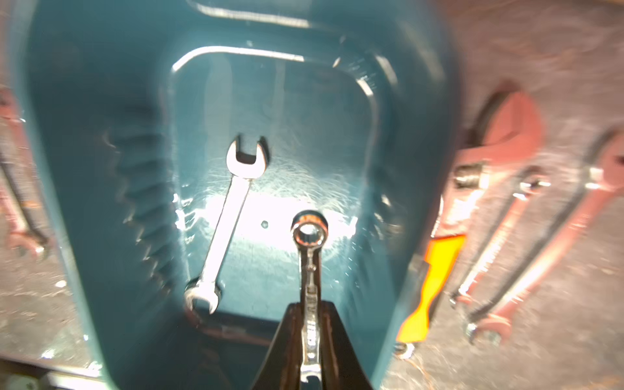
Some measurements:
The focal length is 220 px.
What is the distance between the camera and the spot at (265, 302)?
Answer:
Approximately 18.9 cm.
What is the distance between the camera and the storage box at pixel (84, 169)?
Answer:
Approximately 11.2 cm.
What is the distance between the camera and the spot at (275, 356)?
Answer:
Approximately 6.5 cm.
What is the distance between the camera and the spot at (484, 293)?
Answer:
Approximately 17.5 cm.
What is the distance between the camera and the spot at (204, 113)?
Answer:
Approximately 14.0 cm.
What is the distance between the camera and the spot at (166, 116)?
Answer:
Approximately 14.2 cm.
